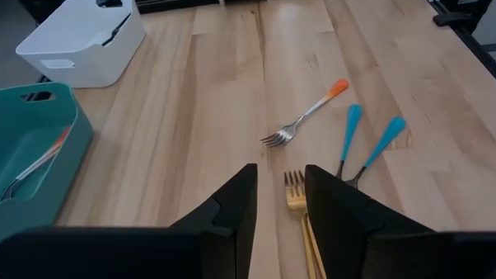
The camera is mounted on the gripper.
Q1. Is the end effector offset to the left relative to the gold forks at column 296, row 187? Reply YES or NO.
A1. YES

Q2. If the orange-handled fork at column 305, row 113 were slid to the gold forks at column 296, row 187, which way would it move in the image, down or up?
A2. down

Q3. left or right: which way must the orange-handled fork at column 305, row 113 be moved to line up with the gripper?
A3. left

